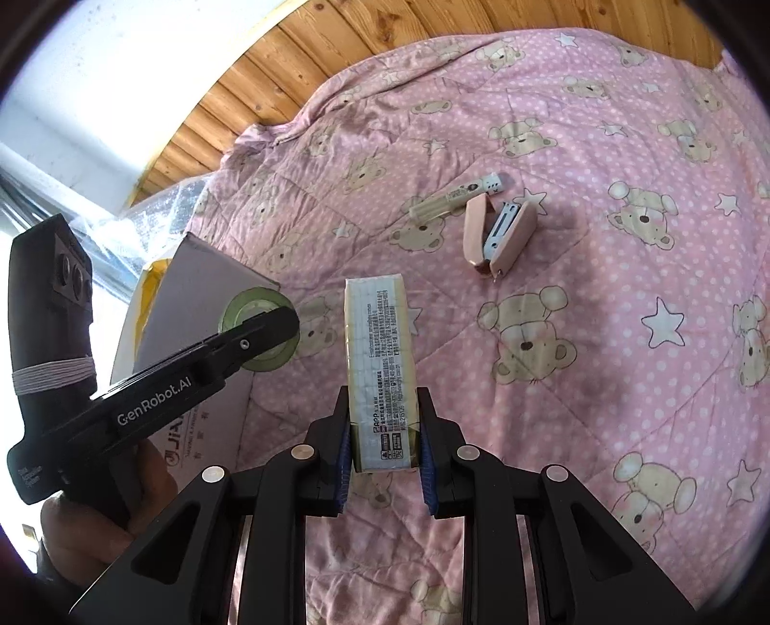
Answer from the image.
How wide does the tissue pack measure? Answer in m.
0.023 metres
